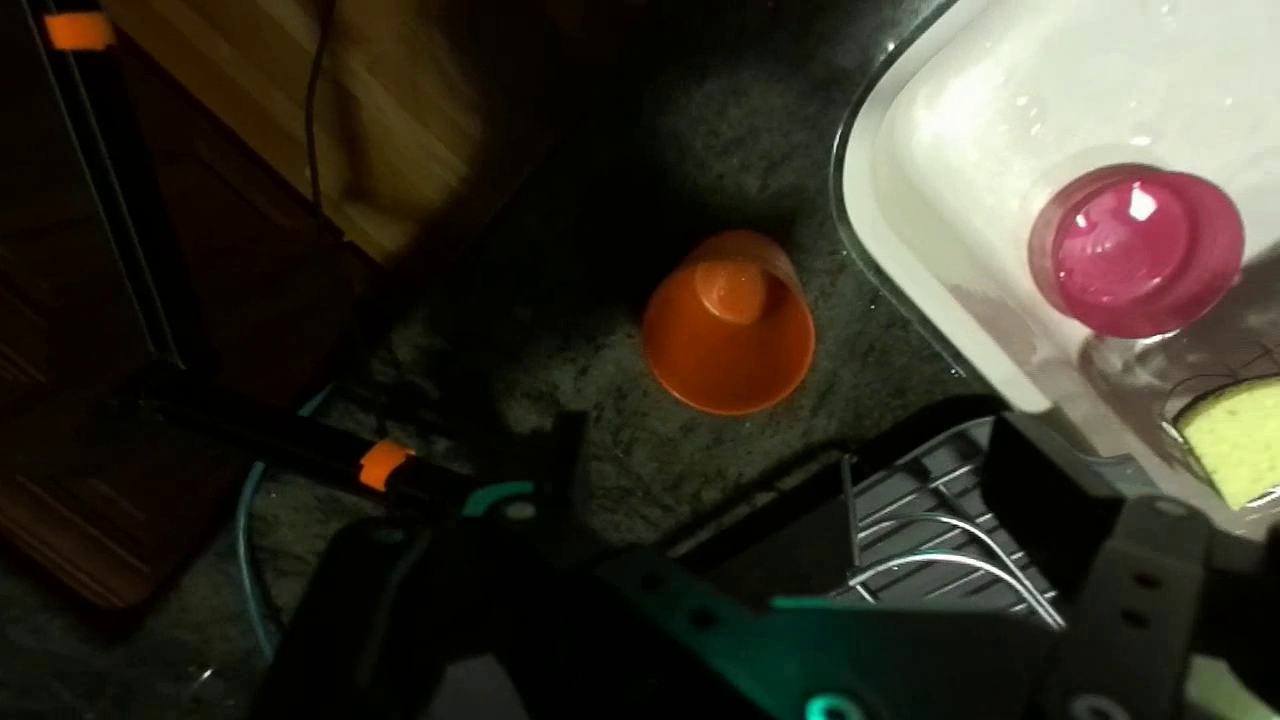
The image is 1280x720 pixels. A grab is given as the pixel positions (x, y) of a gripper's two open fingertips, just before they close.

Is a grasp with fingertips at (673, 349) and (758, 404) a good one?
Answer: No

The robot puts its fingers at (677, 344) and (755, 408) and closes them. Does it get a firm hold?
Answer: No

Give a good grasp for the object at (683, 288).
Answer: [[648, 284], [822, 325]]

